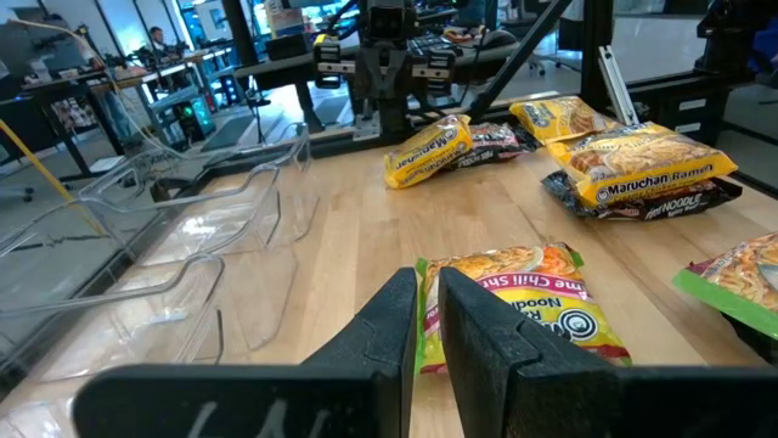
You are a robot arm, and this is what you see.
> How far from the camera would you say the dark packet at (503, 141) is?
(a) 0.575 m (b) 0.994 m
(a) 0.575 m
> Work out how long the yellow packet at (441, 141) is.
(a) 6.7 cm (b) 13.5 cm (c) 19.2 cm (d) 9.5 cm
(b) 13.5 cm
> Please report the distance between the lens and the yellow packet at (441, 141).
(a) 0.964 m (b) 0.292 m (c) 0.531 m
(c) 0.531 m
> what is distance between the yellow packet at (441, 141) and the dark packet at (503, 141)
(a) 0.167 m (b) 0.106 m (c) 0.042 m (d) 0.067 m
(b) 0.106 m
